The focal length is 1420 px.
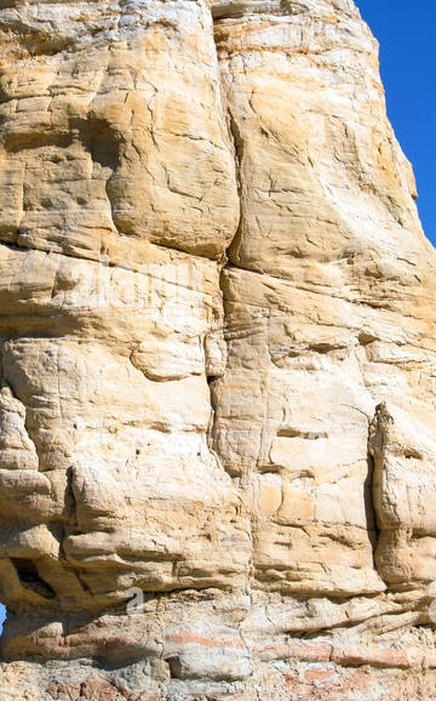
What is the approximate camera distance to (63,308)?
13.3 m

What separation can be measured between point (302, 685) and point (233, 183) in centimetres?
499

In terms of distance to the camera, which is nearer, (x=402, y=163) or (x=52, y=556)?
(x=52, y=556)

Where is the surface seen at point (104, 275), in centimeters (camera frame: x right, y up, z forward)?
(-108, 71, 1360)

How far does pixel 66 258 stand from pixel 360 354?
339 centimetres

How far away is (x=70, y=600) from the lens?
13274 millimetres

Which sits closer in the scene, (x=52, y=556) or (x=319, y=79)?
(x=52, y=556)

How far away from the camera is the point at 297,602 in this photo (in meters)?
13.7

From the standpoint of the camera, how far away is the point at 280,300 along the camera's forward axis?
570 inches

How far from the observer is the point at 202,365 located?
1414 centimetres

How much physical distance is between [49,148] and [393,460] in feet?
15.1

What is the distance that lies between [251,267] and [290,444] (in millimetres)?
1891

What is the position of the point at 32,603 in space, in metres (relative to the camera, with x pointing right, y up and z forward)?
(-1.77, -2.41, 13.53)

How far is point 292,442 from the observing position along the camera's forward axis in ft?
46.1

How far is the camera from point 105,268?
13.6m

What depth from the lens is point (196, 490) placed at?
43.7 feet

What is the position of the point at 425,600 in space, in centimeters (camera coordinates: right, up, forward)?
(210, -253, 1458)

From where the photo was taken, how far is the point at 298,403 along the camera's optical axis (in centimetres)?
1417

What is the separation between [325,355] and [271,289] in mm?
883

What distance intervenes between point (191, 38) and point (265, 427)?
4.10 metres

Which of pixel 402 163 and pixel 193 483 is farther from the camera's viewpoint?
pixel 402 163
